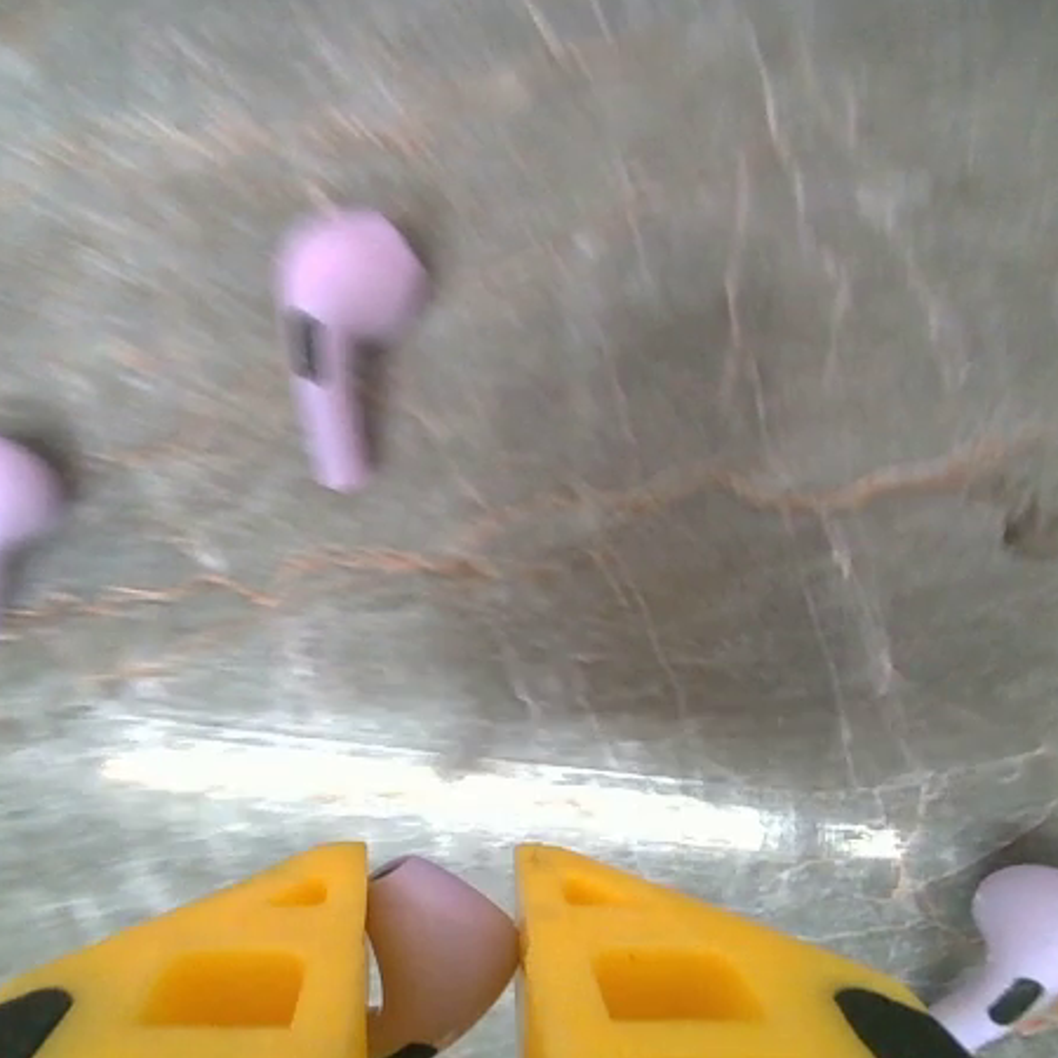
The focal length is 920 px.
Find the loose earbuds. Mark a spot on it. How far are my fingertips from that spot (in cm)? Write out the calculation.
Where the fingertips would meet: pixel (452, 888), depth ≈ 9.3 cm
Loose earbuds: pixel (342, 316), depth ≈ 10.6 cm
Ahead = object depth - fingertip depth = 10.6 - 9.3 = 1.3 cm
Right of the fingertips ≈ -1.3 cm
Down from the fingertips ≈ -6.1 cm
Distance = √(ahead² + right² + down²) = √(1.3² + (-1.3)² + (-6.1)²) = 6.4 cm
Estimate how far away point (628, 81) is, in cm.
10.5
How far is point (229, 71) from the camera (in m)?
0.114
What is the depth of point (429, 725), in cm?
12.7
